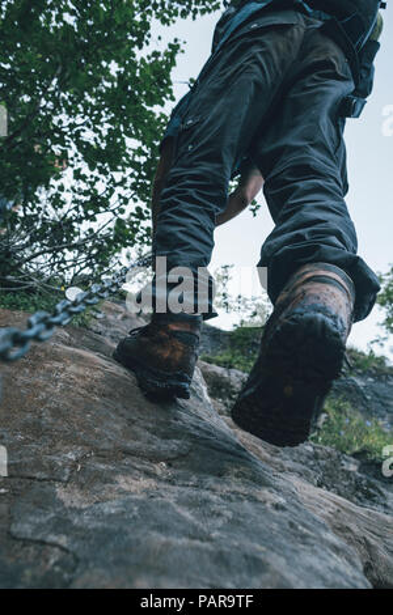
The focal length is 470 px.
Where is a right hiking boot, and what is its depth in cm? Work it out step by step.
Position in the image: (298, 356)
Opposite edges: (266, 441), (333, 266)
Apparent size = sqrt((333 - 266)^2 + (441 - 266)^2) = 187 px
Physical size ≈ 27.0 cm
Depth = focal length * physical size / apparent size = 470 * 27.0 / 187 = 67.9 cm
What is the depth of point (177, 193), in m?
0.890
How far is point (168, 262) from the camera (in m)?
0.830
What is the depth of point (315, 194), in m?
0.843
